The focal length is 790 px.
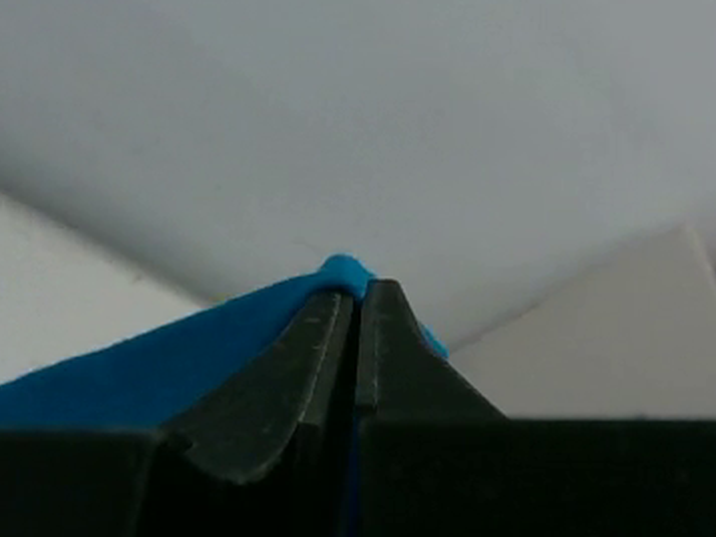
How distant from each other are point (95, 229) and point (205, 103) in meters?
0.239

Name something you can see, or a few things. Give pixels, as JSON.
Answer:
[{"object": "t-shirt", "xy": [85, 385]}]

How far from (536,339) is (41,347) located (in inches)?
26.81

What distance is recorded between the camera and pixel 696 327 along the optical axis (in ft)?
3.254

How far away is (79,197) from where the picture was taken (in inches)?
35.96

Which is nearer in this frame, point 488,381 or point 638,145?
point 638,145

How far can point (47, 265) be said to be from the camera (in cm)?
85.6

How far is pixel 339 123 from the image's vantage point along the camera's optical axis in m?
0.866

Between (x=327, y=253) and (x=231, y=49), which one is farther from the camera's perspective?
(x=327, y=253)

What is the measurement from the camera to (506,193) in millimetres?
981

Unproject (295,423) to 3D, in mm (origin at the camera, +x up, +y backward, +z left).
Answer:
(-16, -82, 6)

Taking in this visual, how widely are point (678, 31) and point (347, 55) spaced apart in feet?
1.151

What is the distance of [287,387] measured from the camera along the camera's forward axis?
0.304ft

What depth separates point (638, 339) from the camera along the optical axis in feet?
3.421

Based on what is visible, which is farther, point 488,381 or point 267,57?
point 488,381

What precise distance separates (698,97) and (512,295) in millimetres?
404

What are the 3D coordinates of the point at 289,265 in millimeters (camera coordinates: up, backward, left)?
(5, -1051, 90)

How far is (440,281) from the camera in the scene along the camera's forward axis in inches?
43.83
